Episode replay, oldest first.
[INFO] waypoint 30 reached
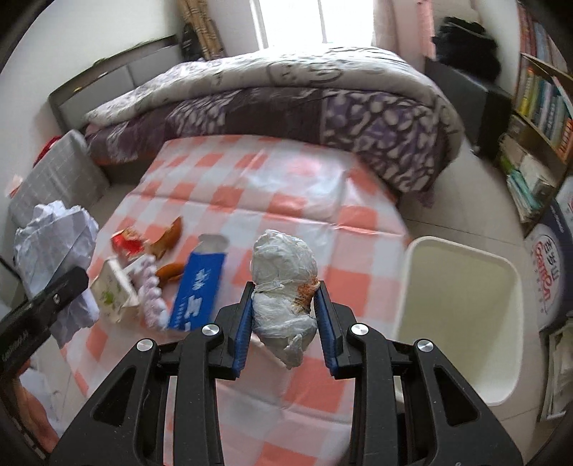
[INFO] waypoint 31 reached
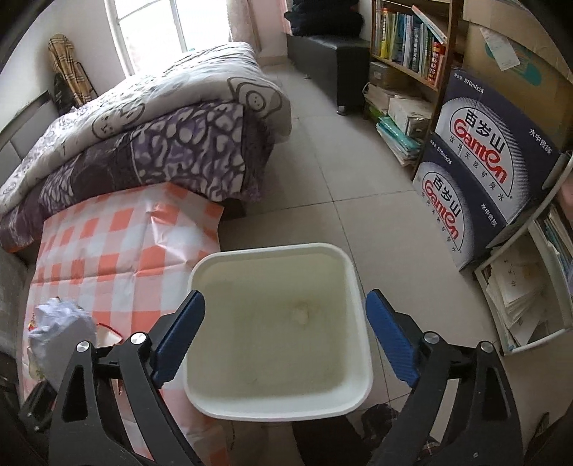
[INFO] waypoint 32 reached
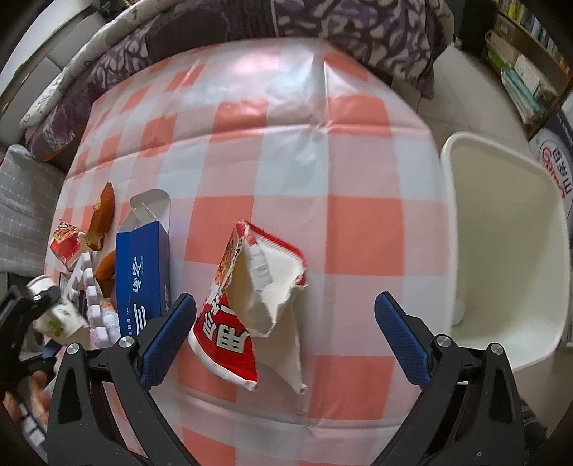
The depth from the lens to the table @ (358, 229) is 14.8 cm.
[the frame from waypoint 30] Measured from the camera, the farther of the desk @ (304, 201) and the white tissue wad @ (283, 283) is the desk.
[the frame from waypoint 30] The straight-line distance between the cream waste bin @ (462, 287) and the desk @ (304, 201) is 27.8 cm.
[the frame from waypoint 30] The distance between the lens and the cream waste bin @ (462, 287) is 23.1 cm.
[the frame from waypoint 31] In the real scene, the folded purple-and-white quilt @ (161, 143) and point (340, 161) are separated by 63.4 cm, point to point.
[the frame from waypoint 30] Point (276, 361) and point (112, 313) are 24.7 cm apart.
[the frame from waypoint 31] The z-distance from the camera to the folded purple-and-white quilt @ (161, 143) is 40.5 cm.
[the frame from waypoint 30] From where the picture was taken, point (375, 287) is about 24.5 cm away.
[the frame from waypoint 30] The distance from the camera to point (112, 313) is 23.5 cm.
